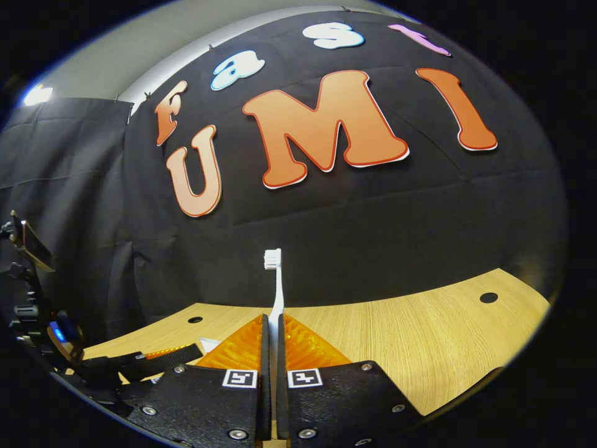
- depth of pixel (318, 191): 45.3 centimetres
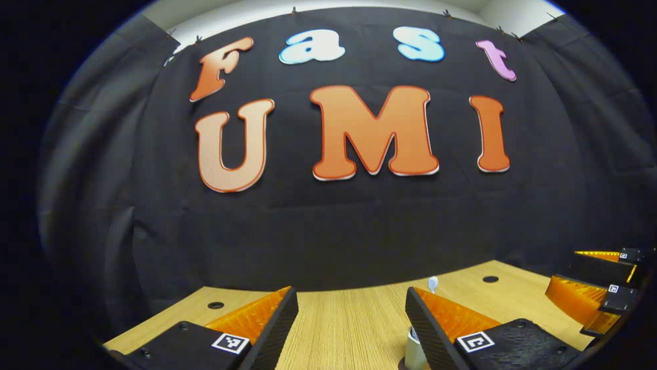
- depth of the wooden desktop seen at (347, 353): 30.6 centimetres
